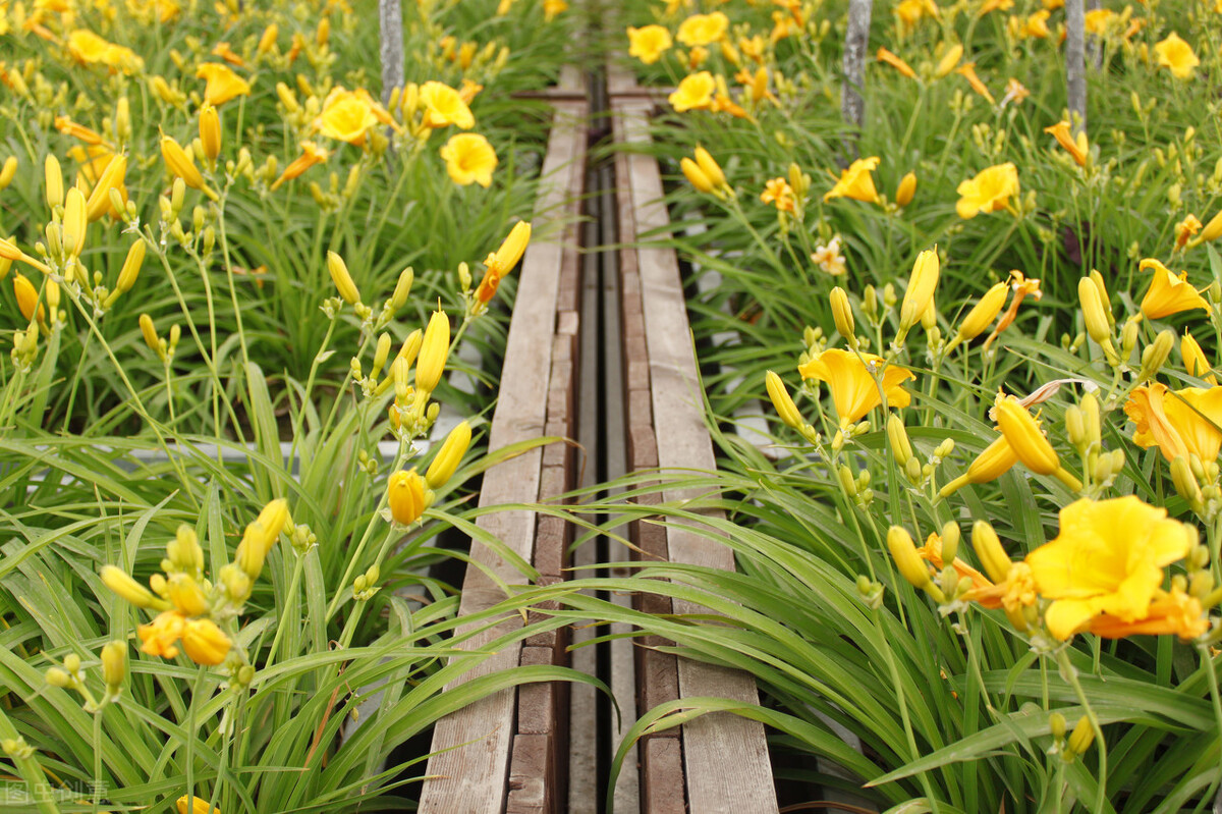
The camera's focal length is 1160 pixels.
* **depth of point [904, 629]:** 636 mm
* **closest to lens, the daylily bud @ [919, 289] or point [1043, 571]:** Point [1043, 571]
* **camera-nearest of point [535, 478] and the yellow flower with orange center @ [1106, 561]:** The yellow flower with orange center @ [1106, 561]
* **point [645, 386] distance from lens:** 993 mm
